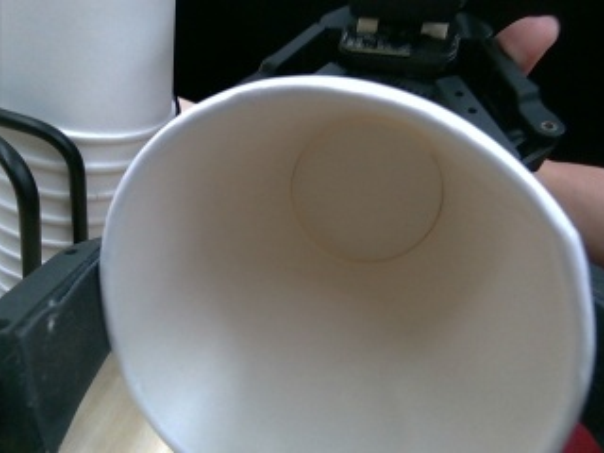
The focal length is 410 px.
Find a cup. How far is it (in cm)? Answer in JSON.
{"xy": [355, 284], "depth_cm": 12.9}
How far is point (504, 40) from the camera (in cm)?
17.9
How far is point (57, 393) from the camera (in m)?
0.07
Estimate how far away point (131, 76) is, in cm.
16.0
